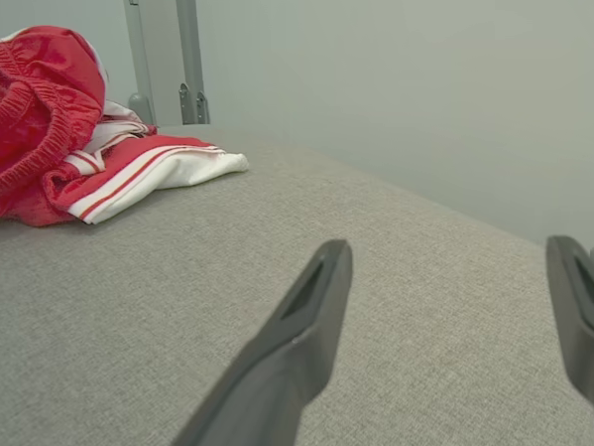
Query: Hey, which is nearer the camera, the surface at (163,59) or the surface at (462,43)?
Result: I'd say the surface at (462,43).
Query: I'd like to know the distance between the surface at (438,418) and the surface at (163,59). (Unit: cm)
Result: 114.6 cm
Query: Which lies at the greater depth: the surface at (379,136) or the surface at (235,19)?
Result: The surface at (235,19).
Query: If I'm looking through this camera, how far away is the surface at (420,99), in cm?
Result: The depth is 79.2 cm.
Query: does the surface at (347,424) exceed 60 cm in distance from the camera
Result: no
